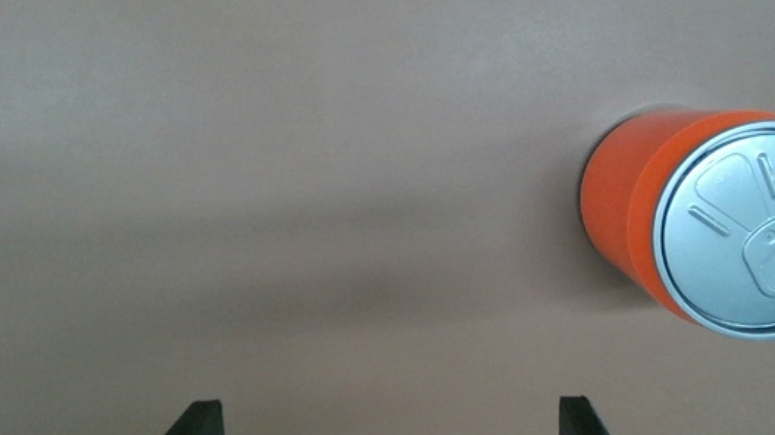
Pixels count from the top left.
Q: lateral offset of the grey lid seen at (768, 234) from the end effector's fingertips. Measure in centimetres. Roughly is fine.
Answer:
The lateral move that lines the hand up with the grey lid seen at (768, 234) is 26 centimetres to the right.
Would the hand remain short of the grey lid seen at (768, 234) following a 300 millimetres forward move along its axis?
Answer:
No
